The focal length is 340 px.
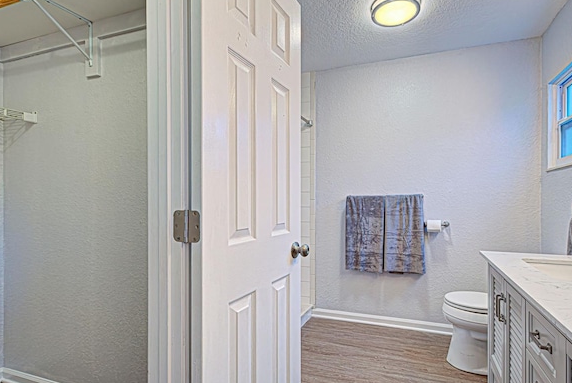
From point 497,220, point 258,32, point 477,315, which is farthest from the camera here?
point 497,220

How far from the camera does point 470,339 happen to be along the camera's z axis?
209 centimetres

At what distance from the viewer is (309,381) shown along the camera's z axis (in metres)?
1.99

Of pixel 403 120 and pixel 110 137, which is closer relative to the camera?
pixel 110 137

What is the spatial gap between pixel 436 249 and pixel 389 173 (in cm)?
73

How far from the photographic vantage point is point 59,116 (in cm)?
186

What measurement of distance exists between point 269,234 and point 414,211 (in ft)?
6.06

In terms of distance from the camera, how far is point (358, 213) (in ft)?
9.49

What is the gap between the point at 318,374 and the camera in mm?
2069

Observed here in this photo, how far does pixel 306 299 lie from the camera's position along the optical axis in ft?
10.3

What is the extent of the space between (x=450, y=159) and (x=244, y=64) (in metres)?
2.14

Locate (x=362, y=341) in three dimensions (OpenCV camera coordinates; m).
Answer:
(0.59, 1.14, 2.54)

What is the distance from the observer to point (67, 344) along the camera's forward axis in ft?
5.96

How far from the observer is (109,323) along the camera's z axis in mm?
1714

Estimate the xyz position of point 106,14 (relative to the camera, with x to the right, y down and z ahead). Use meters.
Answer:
(-0.86, -0.85, 1.71)

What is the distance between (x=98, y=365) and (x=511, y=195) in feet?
9.45

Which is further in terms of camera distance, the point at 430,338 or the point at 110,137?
the point at 430,338

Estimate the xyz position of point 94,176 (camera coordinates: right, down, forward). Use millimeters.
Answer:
(-969, -75, 1772)

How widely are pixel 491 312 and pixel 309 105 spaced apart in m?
2.26

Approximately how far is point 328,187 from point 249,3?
2.11 metres

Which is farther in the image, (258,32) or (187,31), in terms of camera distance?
(258,32)

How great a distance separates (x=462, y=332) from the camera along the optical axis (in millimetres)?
2128

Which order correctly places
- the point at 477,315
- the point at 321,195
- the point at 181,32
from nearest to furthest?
the point at 181,32, the point at 477,315, the point at 321,195
